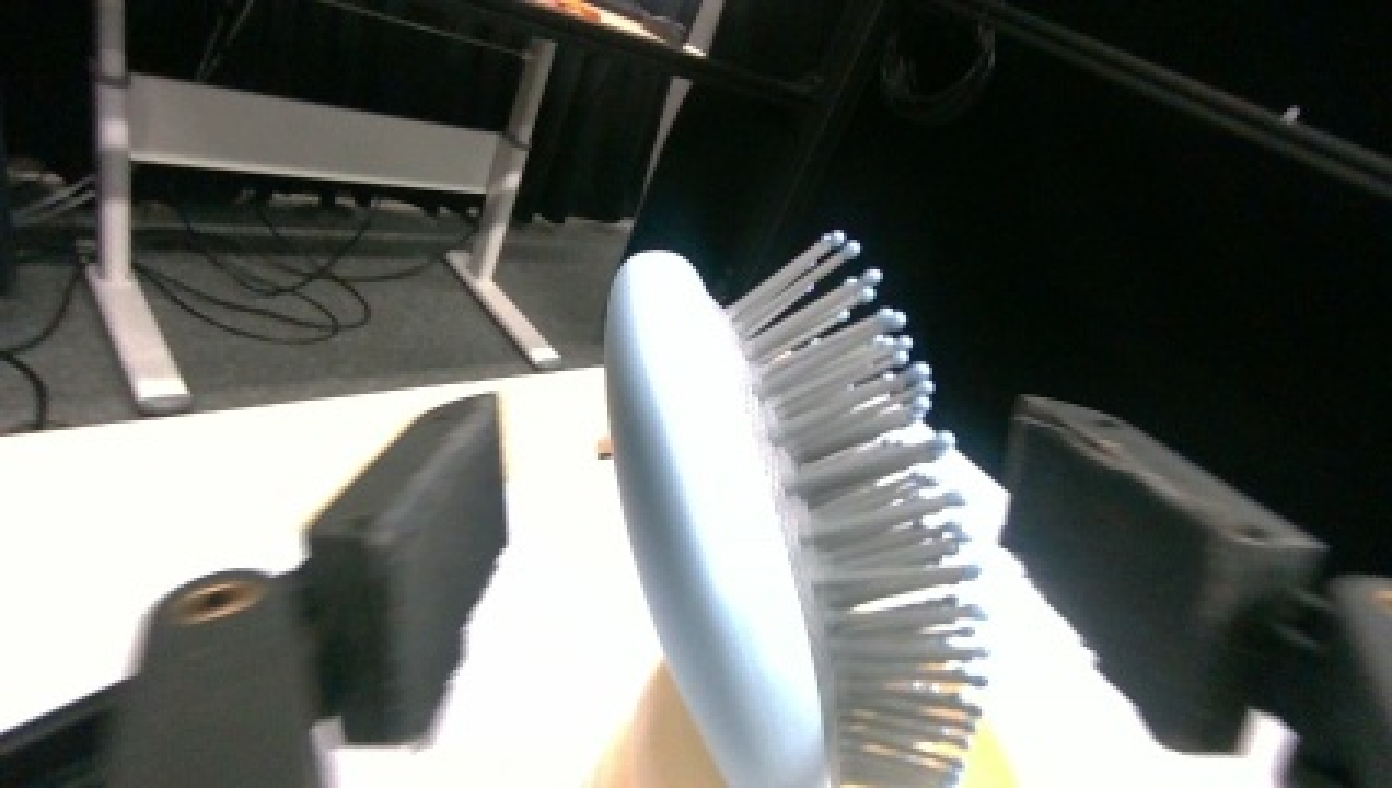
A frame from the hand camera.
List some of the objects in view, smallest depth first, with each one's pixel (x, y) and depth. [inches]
- black cable: [11, 359]; 43.2 in
- gray metal desk: [152, 119]; 47.2 in
- black cable: [904, 93]; 52.7 in

